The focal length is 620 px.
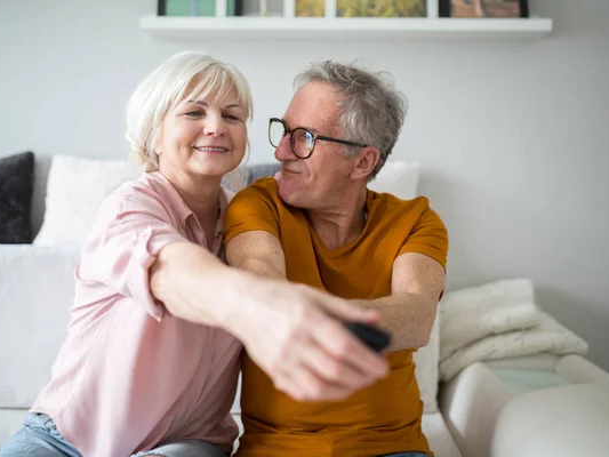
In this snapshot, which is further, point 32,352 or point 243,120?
point 32,352

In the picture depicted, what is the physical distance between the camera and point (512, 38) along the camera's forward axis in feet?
8.31

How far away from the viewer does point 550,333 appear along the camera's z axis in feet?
7.08

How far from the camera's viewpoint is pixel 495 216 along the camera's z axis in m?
2.61

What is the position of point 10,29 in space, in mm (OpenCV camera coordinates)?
(-1221, -829, 2568)

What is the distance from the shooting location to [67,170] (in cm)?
239

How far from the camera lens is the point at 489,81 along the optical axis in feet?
8.43

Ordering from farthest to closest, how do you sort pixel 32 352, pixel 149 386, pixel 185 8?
1. pixel 185 8
2. pixel 32 352
3. pixel 149 386

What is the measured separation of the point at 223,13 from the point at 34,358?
4.72ft

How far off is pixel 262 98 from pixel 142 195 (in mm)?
1416

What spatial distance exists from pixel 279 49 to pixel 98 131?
83 cm

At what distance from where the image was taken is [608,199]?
2.63 m

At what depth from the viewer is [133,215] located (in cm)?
112

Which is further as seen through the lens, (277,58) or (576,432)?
(277,58)

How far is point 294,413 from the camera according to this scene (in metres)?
1.33

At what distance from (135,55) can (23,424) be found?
5.38 ft

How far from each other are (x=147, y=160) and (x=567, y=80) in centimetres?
192

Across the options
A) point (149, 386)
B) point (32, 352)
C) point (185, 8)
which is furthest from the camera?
point (185, 8)

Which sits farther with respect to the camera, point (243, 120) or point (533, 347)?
point (533, 347)

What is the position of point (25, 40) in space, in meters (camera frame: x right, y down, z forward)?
(-1.16, -0.78, 2.57)

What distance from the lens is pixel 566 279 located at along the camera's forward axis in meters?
2.65

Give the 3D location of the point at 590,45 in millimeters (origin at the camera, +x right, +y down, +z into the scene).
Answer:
(1193, -766, 2569)

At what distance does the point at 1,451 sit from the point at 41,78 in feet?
5.75
